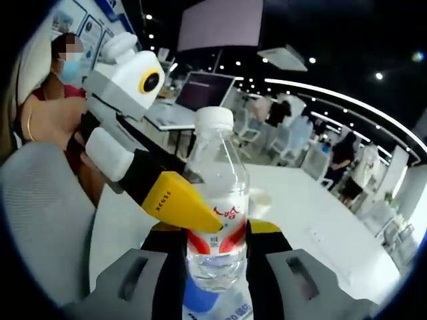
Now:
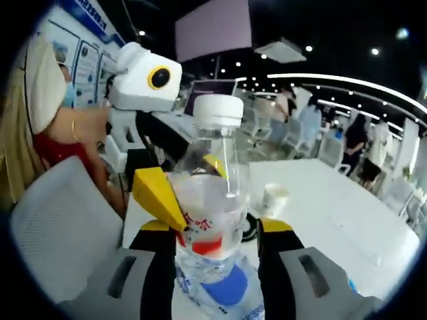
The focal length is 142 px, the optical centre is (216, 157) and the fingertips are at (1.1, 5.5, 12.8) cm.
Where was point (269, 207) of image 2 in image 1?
[250, 213]
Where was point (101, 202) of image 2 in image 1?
[81, 194]
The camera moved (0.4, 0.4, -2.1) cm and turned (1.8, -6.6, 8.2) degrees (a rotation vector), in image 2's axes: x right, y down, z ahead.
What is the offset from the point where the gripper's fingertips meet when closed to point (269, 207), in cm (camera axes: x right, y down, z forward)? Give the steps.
In image 1: (250, 213)
Lens distortion: small
Without the rotation = (250, 213) rotated by (-1.8, 6.6, -8.2) degrees = (277, 214)
Shift in x = 277 - 269 = 8 px, too small to triangulate
Depth: about 32.9 cm
Right of the camera: about 13.7 cm
Down from the camera: about 12.7 cm
From the fingertips = (right, down, depth) - fingertips = (13.7, 12.7, 32.9) - (1.1, 5.5, 12.8) = (12.6, 7.2, 20.1) cm
Would closing now pinch that exact spot? no
